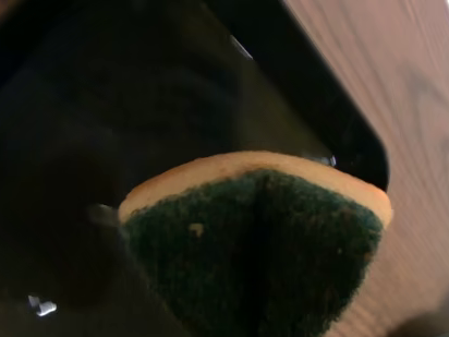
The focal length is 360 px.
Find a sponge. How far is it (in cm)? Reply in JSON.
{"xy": [253, 225], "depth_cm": 6.9}
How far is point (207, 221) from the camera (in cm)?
6.8
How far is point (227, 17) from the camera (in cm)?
18.1
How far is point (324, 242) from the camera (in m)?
0.07
